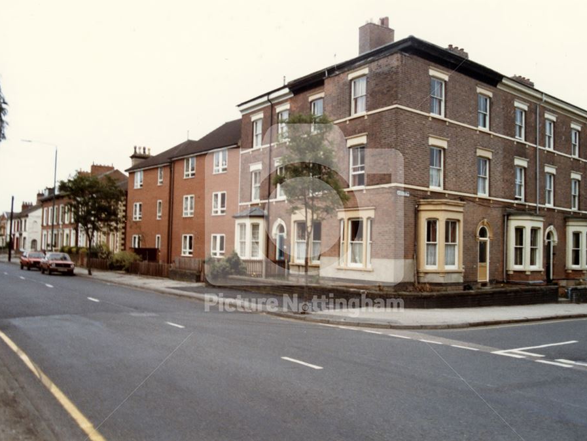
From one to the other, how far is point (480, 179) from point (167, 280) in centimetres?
1945

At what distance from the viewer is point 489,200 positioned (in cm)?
2415

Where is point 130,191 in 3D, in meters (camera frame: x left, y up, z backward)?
(16.11, 2.92, -47.29)

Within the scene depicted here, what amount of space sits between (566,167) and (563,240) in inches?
183

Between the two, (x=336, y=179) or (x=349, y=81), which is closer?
(x=336, y=179)

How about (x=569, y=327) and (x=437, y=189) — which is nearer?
(x=569, y=327)

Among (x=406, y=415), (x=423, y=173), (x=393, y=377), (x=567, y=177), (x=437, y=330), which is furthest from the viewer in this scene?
(x=567, y=177)

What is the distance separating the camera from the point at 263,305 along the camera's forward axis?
59.9 ft

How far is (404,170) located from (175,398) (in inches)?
641

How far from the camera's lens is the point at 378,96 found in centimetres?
2145

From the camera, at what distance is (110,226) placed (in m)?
38.3

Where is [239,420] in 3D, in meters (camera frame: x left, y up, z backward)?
(0.63, -2.30, -5.49)

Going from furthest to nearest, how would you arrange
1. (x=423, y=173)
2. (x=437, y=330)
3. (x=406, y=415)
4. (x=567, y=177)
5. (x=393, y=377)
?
(x=567, y=177), (x=423, y=173), (x=437, y=330), (x=393, y=377), (x=406, y=415)

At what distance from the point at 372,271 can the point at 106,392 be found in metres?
15.5

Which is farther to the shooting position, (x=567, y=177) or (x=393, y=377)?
(x=567, y=177)

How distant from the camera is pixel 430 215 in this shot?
20.9 metres

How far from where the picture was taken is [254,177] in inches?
1224

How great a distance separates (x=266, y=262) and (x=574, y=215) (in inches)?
773

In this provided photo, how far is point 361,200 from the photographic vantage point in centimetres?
2182

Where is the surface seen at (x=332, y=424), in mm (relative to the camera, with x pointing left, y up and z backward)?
(-442, -2335, -5413)

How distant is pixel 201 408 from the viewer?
19.4 feet

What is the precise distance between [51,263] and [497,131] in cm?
3172

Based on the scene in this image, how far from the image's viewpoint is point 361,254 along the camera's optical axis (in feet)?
71.5
